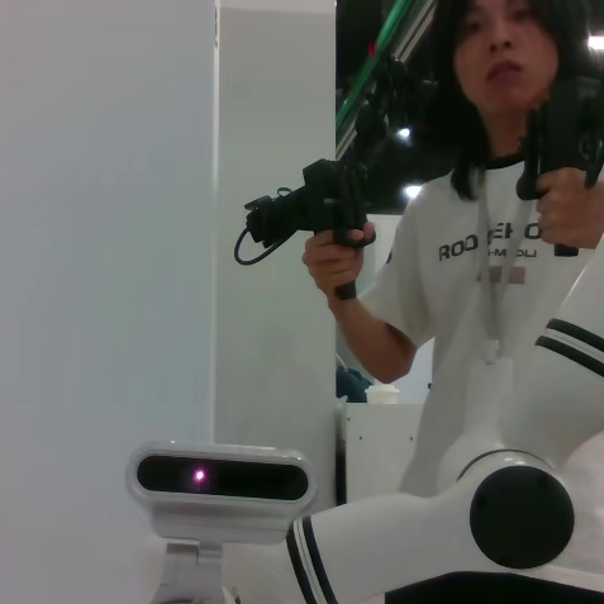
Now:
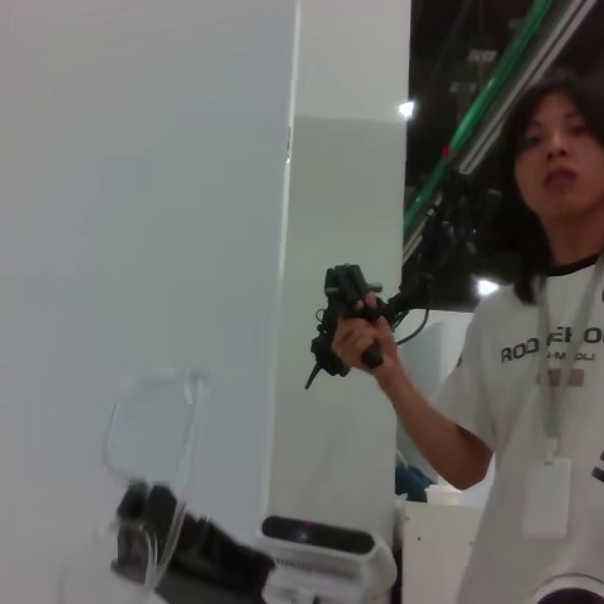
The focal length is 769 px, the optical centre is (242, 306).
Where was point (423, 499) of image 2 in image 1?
[363, 400]
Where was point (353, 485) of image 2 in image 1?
[295, 392]
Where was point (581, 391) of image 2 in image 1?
[522, 289]
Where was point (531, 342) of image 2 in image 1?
[469, 239]
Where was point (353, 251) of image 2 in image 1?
[288, 151]
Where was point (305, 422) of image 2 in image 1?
[244, 333]
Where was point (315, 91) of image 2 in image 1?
out of view
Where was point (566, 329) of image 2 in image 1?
[507, 225]
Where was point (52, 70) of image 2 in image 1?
out of view
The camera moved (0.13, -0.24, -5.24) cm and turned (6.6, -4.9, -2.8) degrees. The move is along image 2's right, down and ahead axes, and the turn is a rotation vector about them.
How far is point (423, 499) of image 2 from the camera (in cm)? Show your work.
Match in image 1: (363, 400)
Lens distortion: small
Without the rotation = (363, 400) rotated by (-6.6, 4.9, 2.8) degrees = (428, 502)
Disparity in x = 428 - 423 = 5 px, too small to triangulate
Estimated depth ≈ 205.1 cm
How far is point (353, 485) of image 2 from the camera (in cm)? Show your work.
Match in image 1: (295, 392)
Lens distortion: small
Without the rotation = (295, 392) rotated by (-6.6, 4.9, 2.8) degrees = (357, 489)
Disparity in x = 357 - 353 = 4 px, too small to triangulate
Estimated depth ≈ 199.9 cm
